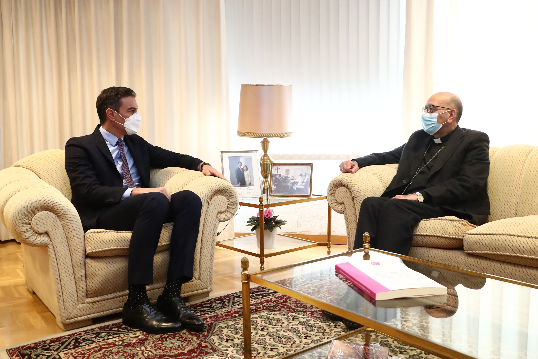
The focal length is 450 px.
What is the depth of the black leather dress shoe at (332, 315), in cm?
213.5
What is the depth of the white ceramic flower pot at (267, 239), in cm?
312.7
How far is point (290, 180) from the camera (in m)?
3.244
